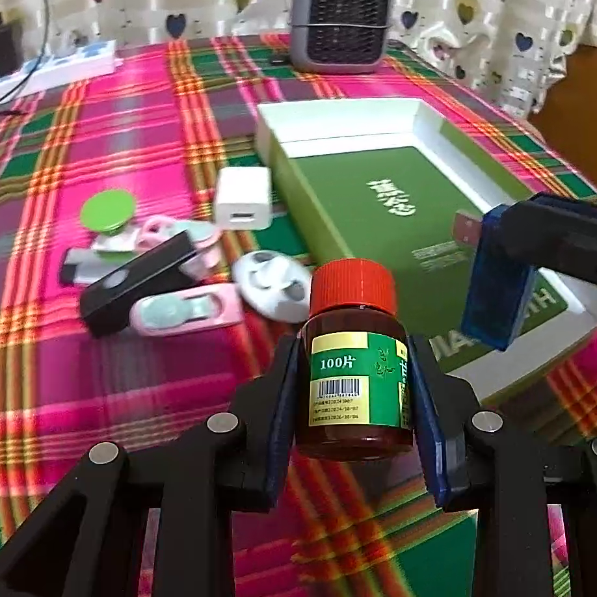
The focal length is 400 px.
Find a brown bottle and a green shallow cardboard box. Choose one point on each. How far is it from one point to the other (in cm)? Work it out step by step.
Brown bottle: pixel (352, 374), depth ~ 9.5 cm
Green shallow cardboard box: pixel (374, 180), depth ~ 28.5 cm
Offset in the image plane ~ 7.9 cm
Depth offset = 28.5 - 9.5 = 19.0 cm
Straight-line distance = sqrt(offset in the image plane**2 + depth offset**2) = sqrt(7.9**2 + 19.0**2) = 20.6 cm
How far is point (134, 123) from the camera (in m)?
0.307
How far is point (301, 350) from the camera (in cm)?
10.9
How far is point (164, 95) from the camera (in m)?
0.353
